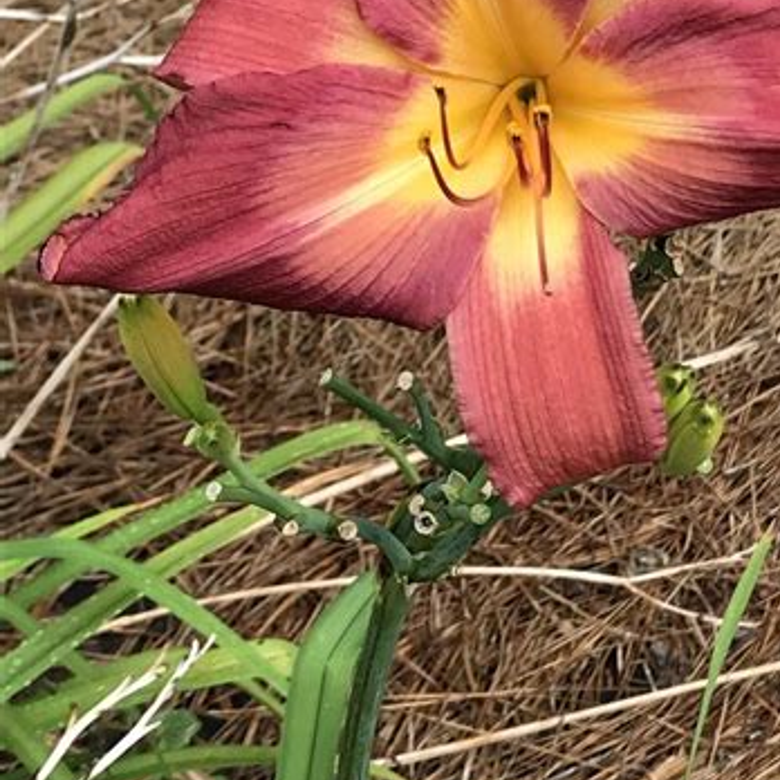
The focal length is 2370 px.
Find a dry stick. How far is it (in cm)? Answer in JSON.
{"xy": [465, 570], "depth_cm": 58.1}
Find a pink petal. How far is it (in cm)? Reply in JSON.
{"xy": [288, 205], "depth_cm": 34.9}
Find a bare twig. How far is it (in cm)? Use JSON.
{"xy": [678, 689], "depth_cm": 55.9}
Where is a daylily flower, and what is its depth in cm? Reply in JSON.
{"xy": [527, 108], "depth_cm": 37.0}
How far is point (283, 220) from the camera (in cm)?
34.8
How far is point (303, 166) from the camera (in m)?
0.350
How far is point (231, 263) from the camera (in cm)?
34.6
